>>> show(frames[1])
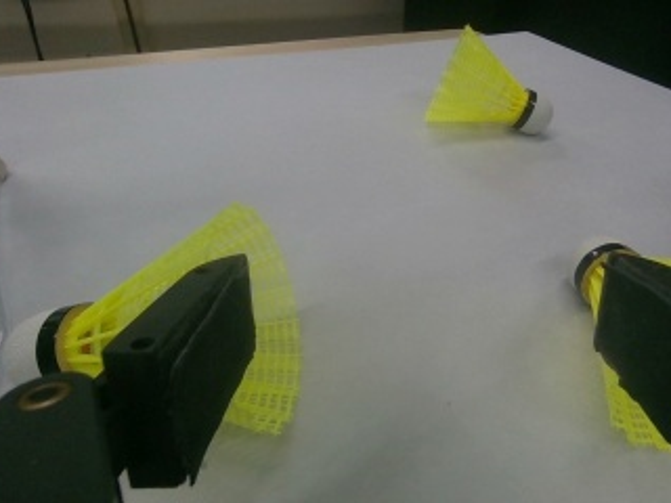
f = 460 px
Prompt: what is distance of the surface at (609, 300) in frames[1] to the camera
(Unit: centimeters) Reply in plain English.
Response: It's about 9.0 centimetres away.

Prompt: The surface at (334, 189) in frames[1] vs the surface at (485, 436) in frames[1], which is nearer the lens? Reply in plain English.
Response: The closer one is the surface at (485, 436) in frames[1].

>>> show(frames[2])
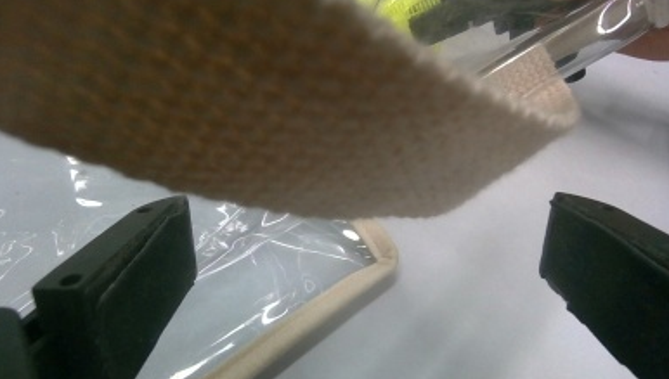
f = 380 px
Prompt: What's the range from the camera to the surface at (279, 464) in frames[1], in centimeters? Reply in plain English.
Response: Roughly 13.1 centimetres from the viewpoint.

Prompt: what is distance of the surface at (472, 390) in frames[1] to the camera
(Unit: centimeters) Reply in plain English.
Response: It's about 14.9 centimetres away.

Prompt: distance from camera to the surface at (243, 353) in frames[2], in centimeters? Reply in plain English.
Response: I'd say 12.3 centimetres.

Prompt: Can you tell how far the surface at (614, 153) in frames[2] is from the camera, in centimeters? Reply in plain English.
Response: Looks like 27.8 centimetres.

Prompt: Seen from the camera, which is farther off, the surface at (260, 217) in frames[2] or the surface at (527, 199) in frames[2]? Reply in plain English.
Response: Probably the surface at (527, 199) in frames[2].

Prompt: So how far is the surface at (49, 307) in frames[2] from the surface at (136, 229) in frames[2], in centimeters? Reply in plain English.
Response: Roughly 2.0 centimetres.

